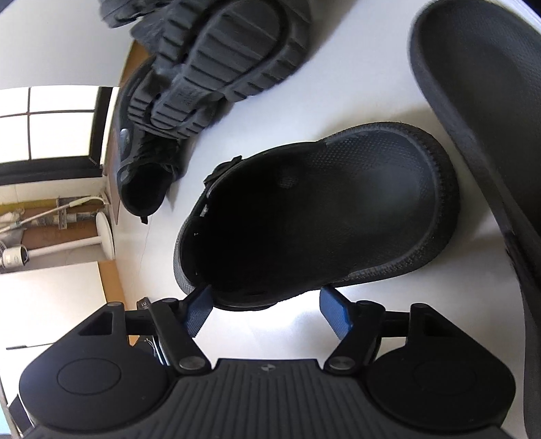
In camera coordinates, the spot at (109, 78) has a depth of 392 millimeters.
The distance from the camera to the spot at (190, 191) is 368 millimeters.
Along the camera's viewing axis, the spot at (347, 170) is 146 millimeters out.
From the spot at (456, 262) to the spot at (289, 48) it is 205 millimeters.
Seen from the camera, the spot at (78, 371) lies at a depth of 42 millimeters.
